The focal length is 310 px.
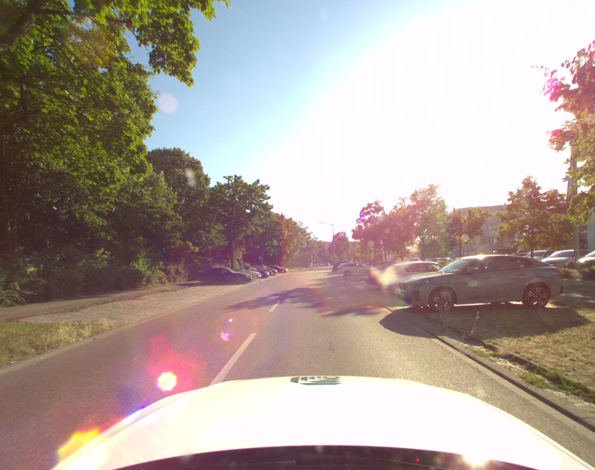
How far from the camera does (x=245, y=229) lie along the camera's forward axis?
110 ft

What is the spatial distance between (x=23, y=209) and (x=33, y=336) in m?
13.0

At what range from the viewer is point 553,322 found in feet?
20.1

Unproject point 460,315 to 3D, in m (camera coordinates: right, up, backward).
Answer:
(4.26, -2.06, -7.66)

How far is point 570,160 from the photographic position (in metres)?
6.19

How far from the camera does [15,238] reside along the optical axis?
17.7 metres

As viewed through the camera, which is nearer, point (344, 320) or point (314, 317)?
point (344, 320)

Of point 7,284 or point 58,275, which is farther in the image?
point 58,275

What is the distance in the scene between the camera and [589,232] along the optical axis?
33619mm

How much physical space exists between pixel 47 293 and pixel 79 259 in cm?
459

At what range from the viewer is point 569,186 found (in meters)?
5.04

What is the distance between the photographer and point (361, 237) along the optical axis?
25.7 metres

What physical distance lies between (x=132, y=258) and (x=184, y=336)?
63.9ft

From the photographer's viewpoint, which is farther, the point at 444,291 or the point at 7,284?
the point at 7,284

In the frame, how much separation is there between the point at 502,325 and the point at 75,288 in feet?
62.3

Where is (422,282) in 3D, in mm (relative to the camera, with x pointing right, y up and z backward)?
(3599, -1363, -8564)

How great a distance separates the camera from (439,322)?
689cm

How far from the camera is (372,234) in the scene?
2439cm

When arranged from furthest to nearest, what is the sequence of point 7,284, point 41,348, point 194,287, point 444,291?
point 194,287
point 7,284
point 444,291
point 41,348

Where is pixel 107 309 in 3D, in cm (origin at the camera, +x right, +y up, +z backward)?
(-734, -287, -1204)

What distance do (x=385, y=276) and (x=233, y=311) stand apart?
7117 millimetres

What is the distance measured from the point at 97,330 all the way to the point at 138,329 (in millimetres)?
924

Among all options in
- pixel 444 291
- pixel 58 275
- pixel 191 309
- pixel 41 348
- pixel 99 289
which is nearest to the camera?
pixel 41 348
